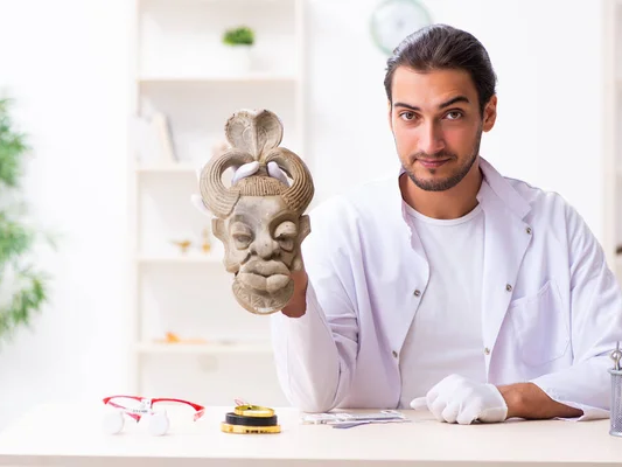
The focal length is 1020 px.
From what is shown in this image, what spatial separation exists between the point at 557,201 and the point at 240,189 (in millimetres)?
871

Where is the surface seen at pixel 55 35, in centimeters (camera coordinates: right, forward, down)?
(-114, 454, -88)

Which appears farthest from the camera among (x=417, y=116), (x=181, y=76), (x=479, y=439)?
(x=181, y=76)

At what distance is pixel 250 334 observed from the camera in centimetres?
442

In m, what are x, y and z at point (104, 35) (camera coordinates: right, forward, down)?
(-0.92, 4.53, -0.88)

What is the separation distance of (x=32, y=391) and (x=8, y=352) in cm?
21

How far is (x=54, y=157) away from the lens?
452cm

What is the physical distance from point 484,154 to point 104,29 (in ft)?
5.79

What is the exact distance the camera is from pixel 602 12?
420cm

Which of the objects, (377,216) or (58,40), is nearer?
(377,216)

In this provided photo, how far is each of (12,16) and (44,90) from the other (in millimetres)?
364

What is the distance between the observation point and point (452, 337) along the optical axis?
6.87 feet

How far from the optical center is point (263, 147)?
5.48 ft

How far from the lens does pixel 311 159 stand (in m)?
4.40

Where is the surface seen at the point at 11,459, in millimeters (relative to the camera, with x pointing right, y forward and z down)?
(-403, 1371, 304)

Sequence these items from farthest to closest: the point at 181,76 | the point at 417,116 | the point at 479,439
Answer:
1. the point at 181,76
2. the point at 417,116
3. the point at 479,439

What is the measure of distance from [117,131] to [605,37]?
2115 mm

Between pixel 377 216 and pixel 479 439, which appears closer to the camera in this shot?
pixel 479 439

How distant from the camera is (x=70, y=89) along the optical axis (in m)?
4.53

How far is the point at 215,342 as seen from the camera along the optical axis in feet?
14.0

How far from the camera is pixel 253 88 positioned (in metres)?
4.35

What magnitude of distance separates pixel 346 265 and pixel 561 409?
54 centimetres

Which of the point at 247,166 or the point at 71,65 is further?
the point at 71,65
